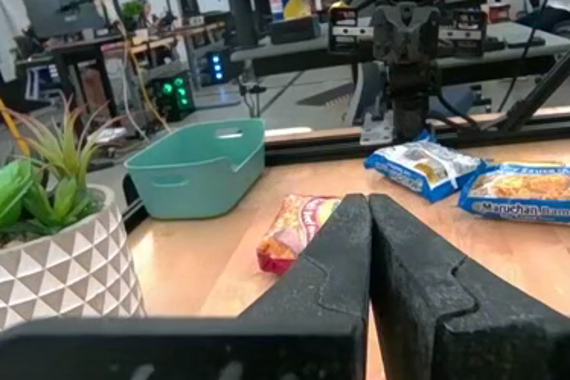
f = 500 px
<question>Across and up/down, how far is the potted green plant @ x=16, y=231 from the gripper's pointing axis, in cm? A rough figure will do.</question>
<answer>In the gripper's own frame, pointing the fingers straight at the potted green plant @ x=16, y=231 calls for a shift of 22 cm to the left and 12 cm down.</answer>
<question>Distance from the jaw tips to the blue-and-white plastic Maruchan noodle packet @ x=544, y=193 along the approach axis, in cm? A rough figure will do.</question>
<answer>Roughly 33 cm.</answer>
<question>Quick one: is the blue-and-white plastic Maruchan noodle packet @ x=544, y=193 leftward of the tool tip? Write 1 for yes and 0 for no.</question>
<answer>0</answer>
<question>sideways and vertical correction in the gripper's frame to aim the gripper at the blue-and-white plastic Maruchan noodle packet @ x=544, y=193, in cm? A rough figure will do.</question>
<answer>It's 20 cm to the right and 16 cm down.</answer>
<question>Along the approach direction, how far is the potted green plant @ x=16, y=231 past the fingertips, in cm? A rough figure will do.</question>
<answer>Approximately 19 cm.</answer>
